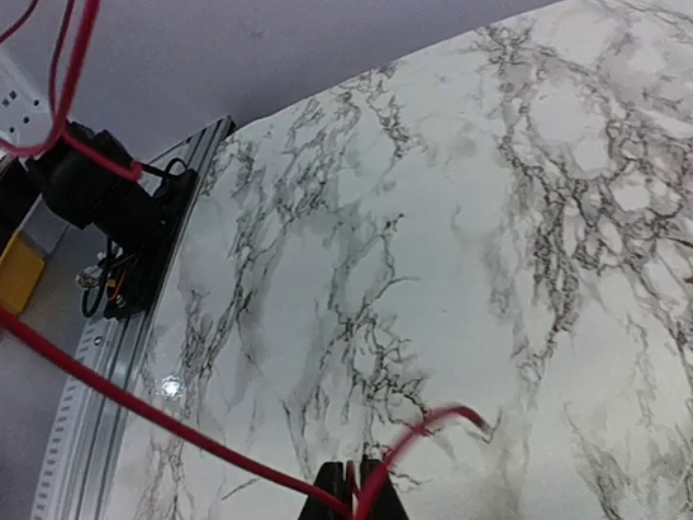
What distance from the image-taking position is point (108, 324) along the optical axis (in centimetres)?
38.5

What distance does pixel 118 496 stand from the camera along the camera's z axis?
0.24 m

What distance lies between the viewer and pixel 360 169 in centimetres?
33.8

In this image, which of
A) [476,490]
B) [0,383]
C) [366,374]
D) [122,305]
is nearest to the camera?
[476,490]

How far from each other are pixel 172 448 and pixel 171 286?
158mm

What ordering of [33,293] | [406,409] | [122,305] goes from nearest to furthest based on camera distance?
[406,409]
[122,305]
[33,293]

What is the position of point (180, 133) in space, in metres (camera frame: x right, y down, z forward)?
(-0.249, -0.189, 0.607)

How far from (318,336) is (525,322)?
11.7 cm

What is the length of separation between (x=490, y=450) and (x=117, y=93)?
2.095 feet

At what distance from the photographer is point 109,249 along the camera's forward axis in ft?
1.39

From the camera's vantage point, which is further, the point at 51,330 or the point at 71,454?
the point at 51,330

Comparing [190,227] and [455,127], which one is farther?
[190,227]

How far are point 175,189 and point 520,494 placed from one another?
1.484 ft

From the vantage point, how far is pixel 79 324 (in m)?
0.42

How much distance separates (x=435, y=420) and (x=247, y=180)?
12.12 inches

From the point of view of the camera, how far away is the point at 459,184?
27.8cm

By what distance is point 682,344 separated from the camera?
0.15 meters

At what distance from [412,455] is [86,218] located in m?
0.35

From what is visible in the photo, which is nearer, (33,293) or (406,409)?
(406,409)

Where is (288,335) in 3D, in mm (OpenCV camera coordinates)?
(-36, 46, 266)

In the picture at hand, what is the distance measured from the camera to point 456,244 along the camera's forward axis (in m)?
0.25

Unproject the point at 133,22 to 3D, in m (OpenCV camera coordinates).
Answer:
(-0.280, -0.310, 0.469)

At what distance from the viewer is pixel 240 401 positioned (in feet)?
0.82
